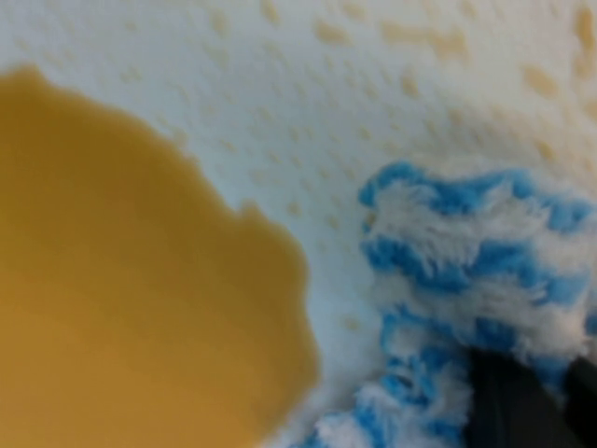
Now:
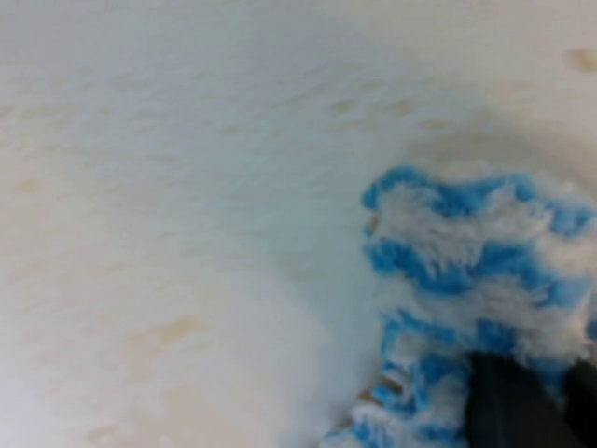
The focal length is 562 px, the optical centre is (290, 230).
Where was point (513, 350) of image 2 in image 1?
on the gripper
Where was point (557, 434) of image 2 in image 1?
on the gripper
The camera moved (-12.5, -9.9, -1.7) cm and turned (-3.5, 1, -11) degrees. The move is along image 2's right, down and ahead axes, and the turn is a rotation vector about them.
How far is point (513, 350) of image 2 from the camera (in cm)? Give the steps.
Match in image 1: it moves with the camera, so can't triangulate
Depth: about 10.4 cm
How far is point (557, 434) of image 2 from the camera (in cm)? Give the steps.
Match in image 1: it moves with the camera, so can't triangulate
Depth: about 8.0 cm
